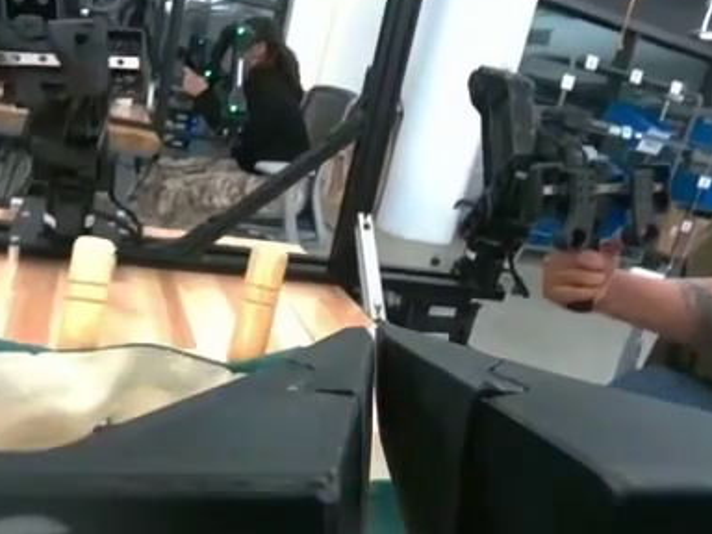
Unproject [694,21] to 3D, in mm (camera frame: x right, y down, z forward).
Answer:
(2652, -1934, 4804)

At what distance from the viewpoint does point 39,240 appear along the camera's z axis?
2.270 feet

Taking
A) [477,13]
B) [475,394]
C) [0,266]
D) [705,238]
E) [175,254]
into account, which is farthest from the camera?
[477,13]

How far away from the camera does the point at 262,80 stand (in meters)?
2.250

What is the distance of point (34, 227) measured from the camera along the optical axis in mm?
702

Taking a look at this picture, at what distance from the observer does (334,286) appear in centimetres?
87.6

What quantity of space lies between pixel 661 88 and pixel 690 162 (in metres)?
0.648

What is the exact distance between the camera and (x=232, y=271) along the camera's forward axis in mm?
809

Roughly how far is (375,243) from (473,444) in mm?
766

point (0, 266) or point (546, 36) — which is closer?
point (0, 266)

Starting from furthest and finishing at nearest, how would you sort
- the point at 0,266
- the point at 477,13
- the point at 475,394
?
1. the point at 477,13
2. the point at 0,266
3. the point at 475,394

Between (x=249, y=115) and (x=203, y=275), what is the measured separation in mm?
1572

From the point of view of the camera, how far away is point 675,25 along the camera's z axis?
15.737 feet

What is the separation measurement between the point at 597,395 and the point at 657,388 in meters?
1.776

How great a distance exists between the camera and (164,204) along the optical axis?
2.482 metres

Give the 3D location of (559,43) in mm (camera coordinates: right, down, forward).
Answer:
(1569, -1739, 4710)

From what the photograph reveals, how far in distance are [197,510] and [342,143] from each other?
0.769 metres

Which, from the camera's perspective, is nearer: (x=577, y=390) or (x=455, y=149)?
(x=577, y=390)

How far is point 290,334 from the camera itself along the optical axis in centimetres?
66.8

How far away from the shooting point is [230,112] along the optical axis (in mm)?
2260

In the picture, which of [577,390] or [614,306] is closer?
[577,390]

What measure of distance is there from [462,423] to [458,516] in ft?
0.033

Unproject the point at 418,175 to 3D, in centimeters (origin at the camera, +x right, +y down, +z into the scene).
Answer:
(45.9, -69.5, 456.8)
